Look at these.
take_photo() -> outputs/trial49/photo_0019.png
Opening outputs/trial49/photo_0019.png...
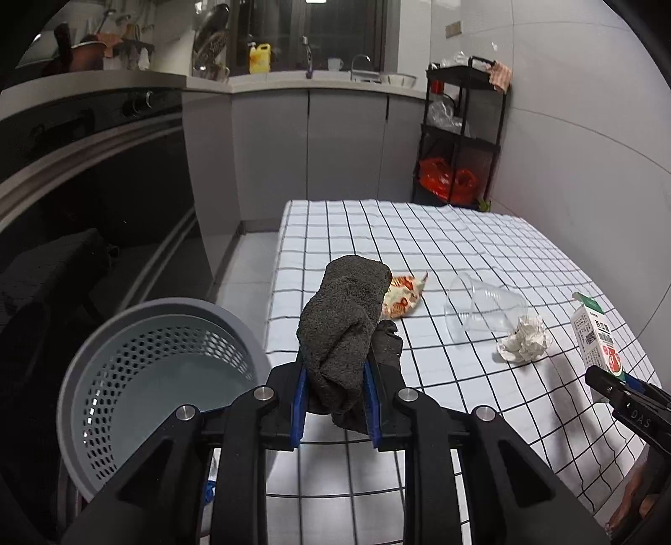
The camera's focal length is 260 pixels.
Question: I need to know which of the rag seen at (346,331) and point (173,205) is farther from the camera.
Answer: point (173,205)

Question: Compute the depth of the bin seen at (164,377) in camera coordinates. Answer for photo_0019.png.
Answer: roughly 11.8 inches

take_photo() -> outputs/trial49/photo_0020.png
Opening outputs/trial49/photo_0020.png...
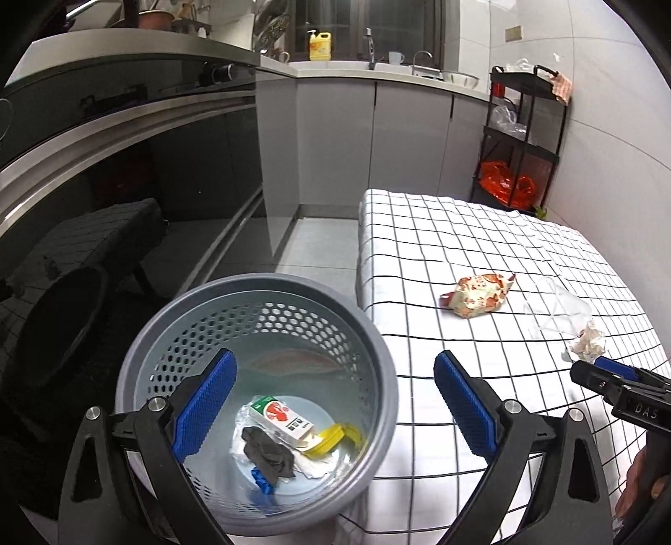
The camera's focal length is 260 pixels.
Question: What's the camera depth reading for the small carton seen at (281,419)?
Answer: roughly 14.2 inches

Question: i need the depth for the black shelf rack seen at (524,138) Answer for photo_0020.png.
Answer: roughly 25.4 inches

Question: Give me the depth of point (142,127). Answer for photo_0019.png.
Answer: roughly 13.8 inches

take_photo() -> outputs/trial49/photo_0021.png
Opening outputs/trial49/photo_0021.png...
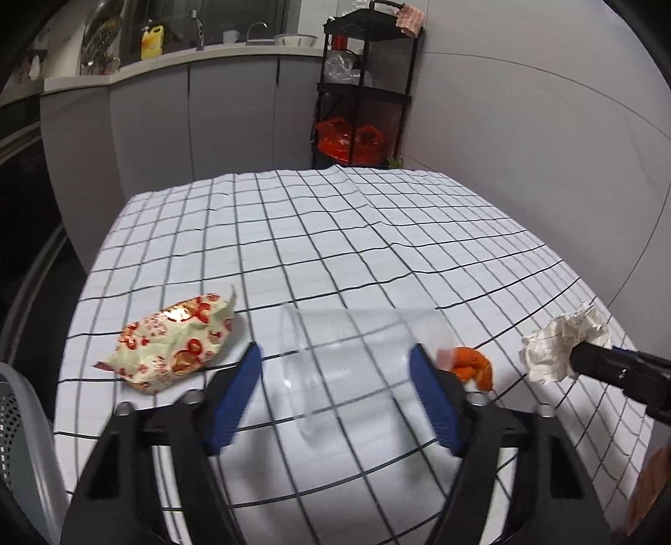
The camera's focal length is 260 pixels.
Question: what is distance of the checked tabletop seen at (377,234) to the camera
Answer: roughly 11.6 inches

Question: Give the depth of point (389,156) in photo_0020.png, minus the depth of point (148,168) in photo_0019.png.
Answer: 26.9 inches

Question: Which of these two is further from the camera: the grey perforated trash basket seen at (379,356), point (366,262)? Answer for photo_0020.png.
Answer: point (366,262)

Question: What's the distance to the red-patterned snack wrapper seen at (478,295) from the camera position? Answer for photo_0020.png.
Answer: roughly 10.7 inches

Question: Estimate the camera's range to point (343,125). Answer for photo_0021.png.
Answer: roughly 31.2 inches

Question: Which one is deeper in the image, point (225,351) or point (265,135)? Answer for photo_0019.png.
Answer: point (265,135)

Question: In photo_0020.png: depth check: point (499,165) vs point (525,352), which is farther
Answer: point (499,165)

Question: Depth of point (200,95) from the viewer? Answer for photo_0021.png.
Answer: roughly 27.3 inches

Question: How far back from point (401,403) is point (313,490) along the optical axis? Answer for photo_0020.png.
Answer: roughly 4.0 inches

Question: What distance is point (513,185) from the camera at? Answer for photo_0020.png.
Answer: roughly 30.1 inches

